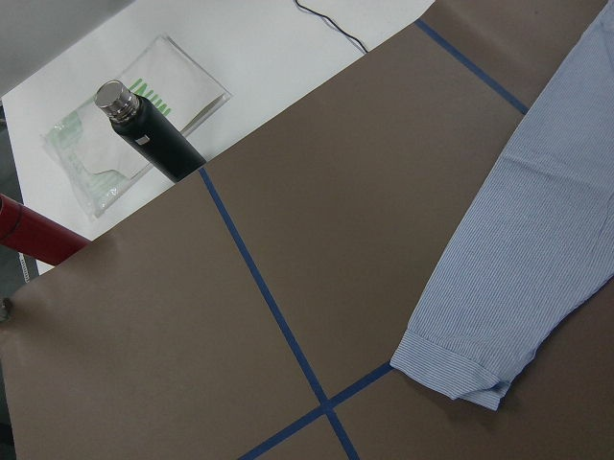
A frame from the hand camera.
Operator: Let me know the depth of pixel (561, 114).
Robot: 54.4 cm or so.
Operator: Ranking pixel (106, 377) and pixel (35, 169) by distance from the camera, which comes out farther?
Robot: Pixel (35, 169) is further.
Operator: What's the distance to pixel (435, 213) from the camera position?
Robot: Its depth is about 54.5 cm.
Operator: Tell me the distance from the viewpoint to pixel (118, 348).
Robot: Maybe 60.5 cm.
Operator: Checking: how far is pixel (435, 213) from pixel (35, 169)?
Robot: Looks like 87.0 cm.
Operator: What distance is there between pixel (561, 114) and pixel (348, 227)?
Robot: 29.4 cm or so.
